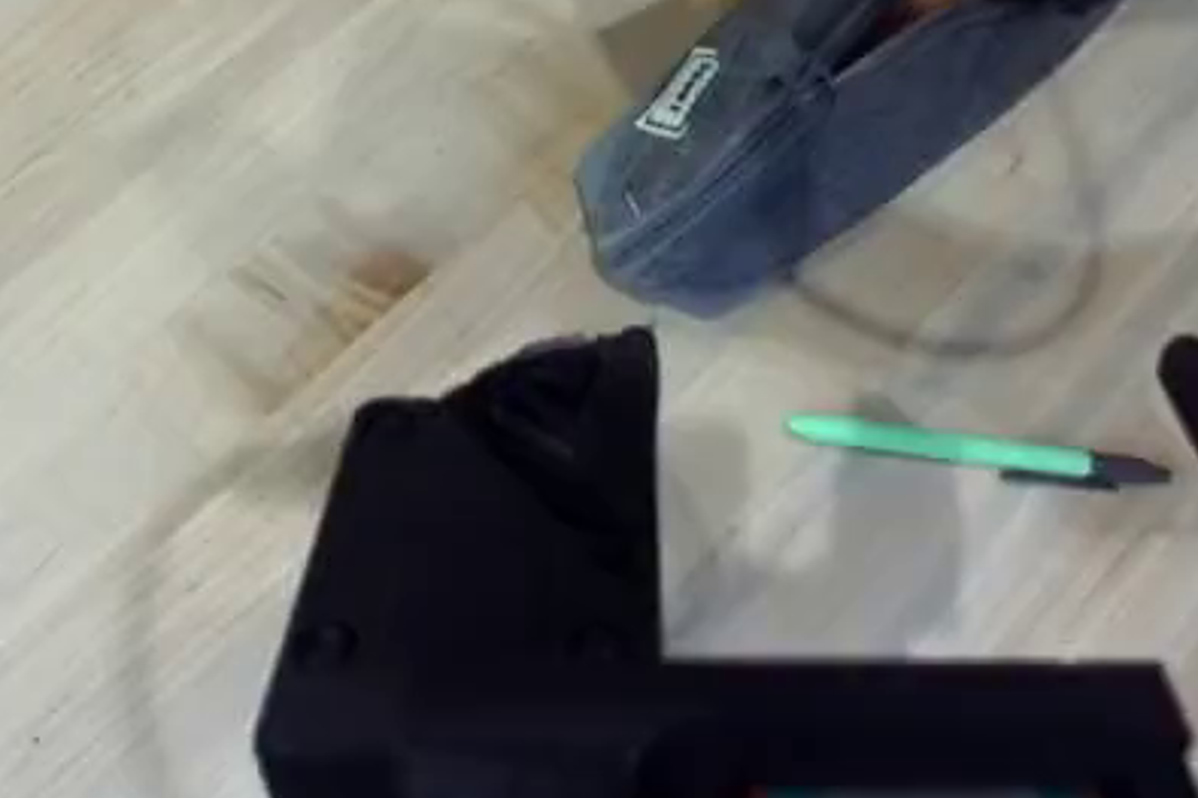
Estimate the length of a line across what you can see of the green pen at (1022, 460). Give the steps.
True size ≈ 14.5 cm
Edges: (788, 428), (1167, 481)
Size in pixels = sqrt((1167 - 788)^2 + (481 - 428)^2) = 383 px
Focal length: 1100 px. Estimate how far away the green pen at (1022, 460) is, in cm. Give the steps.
Depth = focal length * true size / size in pixels = 1100 * 14.5 / 383 = 41.6 cm
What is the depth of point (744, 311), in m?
0.404
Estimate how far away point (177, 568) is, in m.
0.355
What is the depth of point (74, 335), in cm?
36.5
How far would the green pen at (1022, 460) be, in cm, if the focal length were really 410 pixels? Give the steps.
Depth = focal length * true size / size in pixels = 410 * 14.5 / 383 = 15.5 cm
